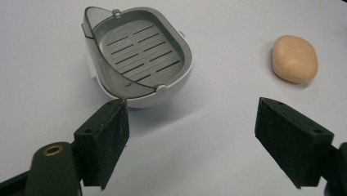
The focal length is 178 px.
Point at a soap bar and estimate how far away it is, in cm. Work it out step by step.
Pixel: (295, 58)
Edges: (272, 59), (317, 59)
Size in pixels = 317 - 272 = 45 px
Actual size ≈ 5.9 cm
Distance = focal length * actual size / size in pixels = 178 * 5.9 / 45 = 23.3 cm
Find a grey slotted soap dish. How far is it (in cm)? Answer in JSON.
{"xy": [137, 57], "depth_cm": 18.3}
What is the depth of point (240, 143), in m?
0.174
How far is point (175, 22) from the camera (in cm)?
29.3
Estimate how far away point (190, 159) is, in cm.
15.9
